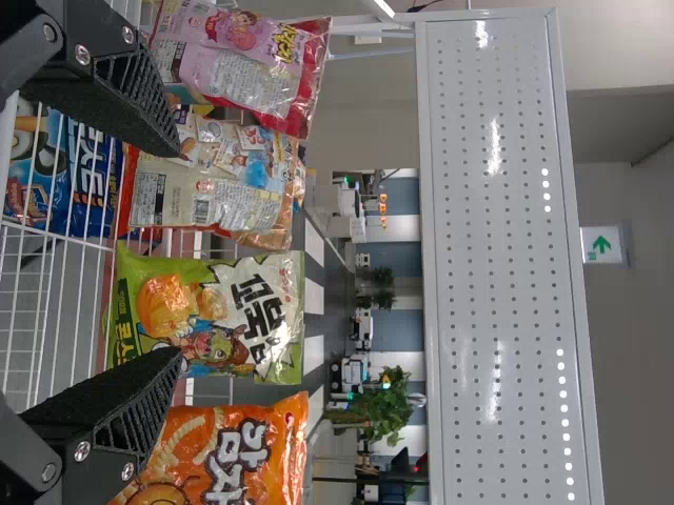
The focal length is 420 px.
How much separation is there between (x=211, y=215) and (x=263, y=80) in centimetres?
17.4

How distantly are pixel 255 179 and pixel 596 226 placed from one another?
8.019 ft

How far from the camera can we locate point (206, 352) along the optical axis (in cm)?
44.8

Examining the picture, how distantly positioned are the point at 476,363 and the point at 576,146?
6.915ft

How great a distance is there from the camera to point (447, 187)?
20.64 inches

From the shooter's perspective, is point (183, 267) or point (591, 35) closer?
point (183, 267)

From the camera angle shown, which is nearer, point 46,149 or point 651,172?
point 46,149

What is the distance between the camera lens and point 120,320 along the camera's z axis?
42.7cm

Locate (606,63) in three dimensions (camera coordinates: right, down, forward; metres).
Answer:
(1.036, -0.734, 1.612)

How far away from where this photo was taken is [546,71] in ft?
1.761

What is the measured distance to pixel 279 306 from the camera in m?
0.498

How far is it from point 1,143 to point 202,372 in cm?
28.1

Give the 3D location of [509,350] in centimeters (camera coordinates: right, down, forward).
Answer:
(19.3, 11.7, 47.7)

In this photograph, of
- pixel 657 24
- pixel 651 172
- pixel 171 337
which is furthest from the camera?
pixel 651 172

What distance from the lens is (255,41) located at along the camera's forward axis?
495 mm

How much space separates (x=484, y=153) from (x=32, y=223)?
21.38 inches

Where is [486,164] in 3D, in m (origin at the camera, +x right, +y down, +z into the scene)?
(0.182, -0.108, 0.524)

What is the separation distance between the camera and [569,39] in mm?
1654

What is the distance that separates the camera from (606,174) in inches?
93.98

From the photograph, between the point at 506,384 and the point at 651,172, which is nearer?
the point at 506,384

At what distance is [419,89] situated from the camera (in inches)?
21.67

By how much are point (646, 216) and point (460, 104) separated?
225.6 centimetres

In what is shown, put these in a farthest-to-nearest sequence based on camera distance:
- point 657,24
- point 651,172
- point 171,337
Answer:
point 651,172 > point 657,24 > point 171,337
